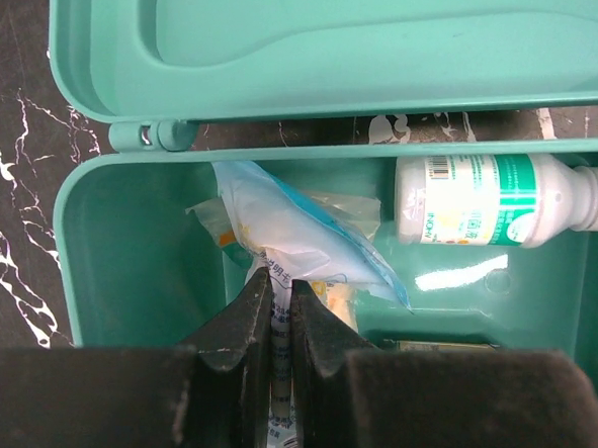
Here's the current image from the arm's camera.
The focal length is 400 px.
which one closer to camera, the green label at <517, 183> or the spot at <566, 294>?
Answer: The green label at <517, 183>.
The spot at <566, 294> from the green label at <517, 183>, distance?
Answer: Around 3.5 in.
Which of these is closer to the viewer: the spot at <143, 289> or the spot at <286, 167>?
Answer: The spot at <143, 289>.
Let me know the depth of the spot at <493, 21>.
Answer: Around 4.9 in.
